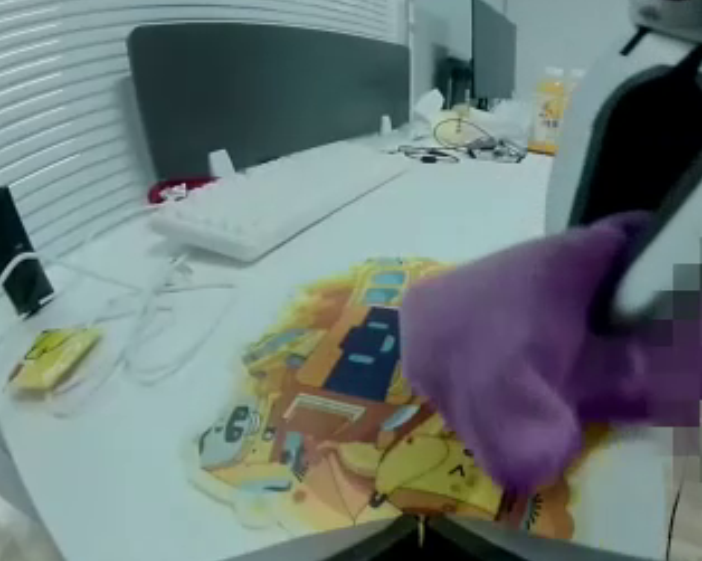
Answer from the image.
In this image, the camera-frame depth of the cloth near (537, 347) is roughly eight centimetres.
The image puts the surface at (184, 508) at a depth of eleven centimetres.
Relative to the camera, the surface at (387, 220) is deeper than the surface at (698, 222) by twenty-eight centimetres.
